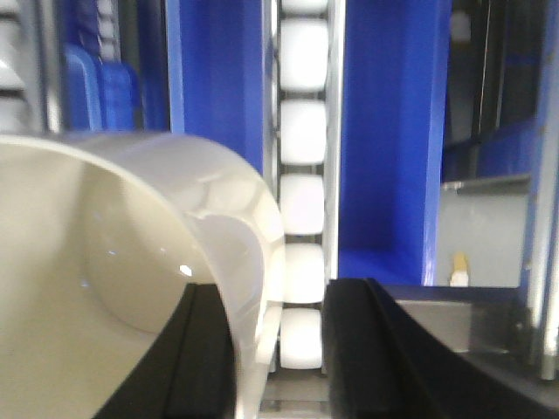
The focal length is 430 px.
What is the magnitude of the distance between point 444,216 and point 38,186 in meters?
1.080

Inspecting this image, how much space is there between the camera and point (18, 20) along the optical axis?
20.8 centimetres

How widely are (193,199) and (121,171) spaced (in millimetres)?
16

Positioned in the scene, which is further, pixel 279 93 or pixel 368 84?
pixel 368 84

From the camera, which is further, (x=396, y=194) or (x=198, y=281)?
(x=396, y=194)

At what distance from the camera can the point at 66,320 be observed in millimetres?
172

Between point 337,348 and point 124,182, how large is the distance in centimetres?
12.0

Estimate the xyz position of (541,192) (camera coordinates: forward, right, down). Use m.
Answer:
(0.230, 0.140, 0.000)

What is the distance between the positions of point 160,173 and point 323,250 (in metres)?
0.145

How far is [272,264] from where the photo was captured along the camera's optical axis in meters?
0.132

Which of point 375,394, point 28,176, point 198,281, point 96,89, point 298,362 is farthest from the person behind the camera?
point 96,89

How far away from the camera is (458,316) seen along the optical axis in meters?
0.259

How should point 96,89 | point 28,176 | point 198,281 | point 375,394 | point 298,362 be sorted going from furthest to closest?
point 96,89, point 298,362, point 198,281, point 28,176, point 375,394

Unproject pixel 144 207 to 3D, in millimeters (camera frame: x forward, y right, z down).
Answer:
(178, -55, 6)

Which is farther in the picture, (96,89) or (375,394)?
(96,89)

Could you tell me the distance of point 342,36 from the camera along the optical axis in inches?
8.40

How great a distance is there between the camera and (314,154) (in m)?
0.215

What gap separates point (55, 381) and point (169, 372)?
0.105m

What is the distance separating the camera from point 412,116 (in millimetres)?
617

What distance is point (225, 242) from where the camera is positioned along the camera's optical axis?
0.098 meters

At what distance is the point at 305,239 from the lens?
0.736 feet

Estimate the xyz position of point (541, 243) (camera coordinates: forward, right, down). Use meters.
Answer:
(0.229, 0.141, 0.027)
